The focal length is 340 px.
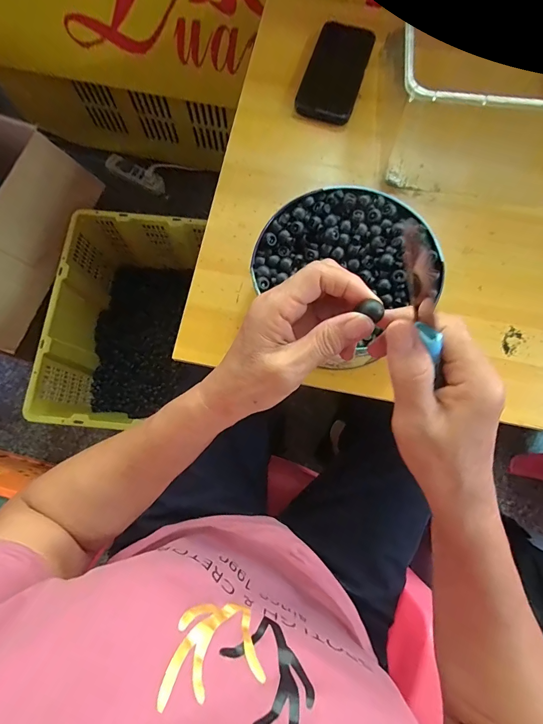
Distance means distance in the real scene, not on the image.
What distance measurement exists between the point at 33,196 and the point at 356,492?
85.3 centimetres

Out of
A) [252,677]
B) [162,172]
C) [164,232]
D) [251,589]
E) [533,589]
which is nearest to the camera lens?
[252,677]

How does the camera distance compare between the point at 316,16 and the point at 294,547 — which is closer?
the point at 294,547

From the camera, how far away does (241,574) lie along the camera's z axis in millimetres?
270

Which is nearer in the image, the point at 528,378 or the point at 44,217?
the point at 528,378

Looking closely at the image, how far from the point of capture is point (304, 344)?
220 millimetres

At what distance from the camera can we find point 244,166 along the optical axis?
449 mm

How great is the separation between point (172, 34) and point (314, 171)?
1.513 feet

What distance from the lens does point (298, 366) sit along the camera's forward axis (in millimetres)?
217

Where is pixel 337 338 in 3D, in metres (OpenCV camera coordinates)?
(0.042, -0.015, 0.218)

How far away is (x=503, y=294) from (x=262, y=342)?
36.4 cm

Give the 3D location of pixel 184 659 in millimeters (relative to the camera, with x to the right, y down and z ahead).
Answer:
(-46, 156, 178)

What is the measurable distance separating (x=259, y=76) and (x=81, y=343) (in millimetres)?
653

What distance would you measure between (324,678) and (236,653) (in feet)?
0.168

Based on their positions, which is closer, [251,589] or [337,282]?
[337,282]

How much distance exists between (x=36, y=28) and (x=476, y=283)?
164.4cm

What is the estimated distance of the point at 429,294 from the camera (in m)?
0.343

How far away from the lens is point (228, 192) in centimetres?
44.1

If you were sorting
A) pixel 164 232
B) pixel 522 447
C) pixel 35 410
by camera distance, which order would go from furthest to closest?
pixel 522 447 → pixel 164 232 → pixel 35 410

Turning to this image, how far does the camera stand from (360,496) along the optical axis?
465 millimetres

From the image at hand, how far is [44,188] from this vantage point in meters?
0.724

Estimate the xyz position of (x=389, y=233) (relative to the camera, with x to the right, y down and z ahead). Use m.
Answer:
(0.124, -0.135, 0.357)

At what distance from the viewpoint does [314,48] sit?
0.488m
